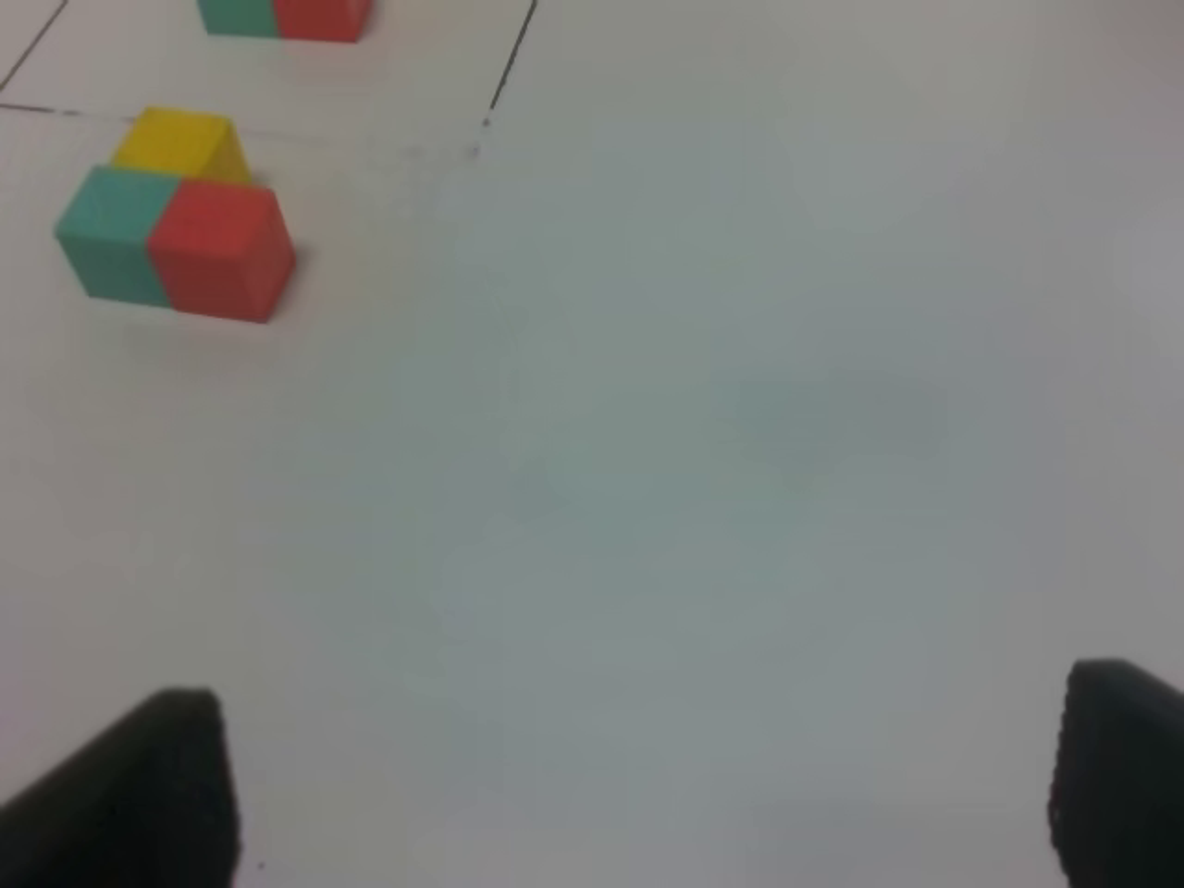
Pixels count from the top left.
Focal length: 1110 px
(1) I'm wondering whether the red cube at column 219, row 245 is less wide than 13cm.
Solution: Yep
